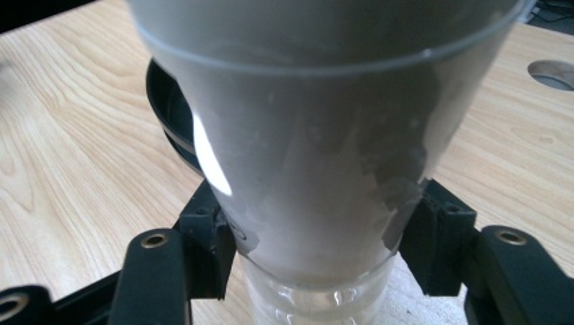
- is pixel [221, 259] behind pixel [121, 83] depth-wise
Yes or no?
- No
- closer to camera: pixel [460, 132] or pixel [64, 228]?
- Pixel [64, 228]
- Tell me the distance from the viewpoint to pixel [551, 79].
- 27.4 cm
- From where the camera stands, is pixel [61, 126] or pixel [150, 197] closer?
- Pixel [150, 197]
- What's the spatial distance between pixel [221, 259] and pixel [64, 228]?
- 18.0 cm
- Let me check the distance from pixel [61, 126] to pixel [150, 197].
- 12.8 cm
